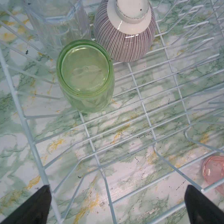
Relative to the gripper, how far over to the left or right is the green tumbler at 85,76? left by 33 millimeters
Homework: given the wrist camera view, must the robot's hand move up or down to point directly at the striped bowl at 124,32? up
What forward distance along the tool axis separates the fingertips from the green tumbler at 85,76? approximately 90 millimeters
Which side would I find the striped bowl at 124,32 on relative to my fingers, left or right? right
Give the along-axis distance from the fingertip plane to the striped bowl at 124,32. approximately 172 millimeters
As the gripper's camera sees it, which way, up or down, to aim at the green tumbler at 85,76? up
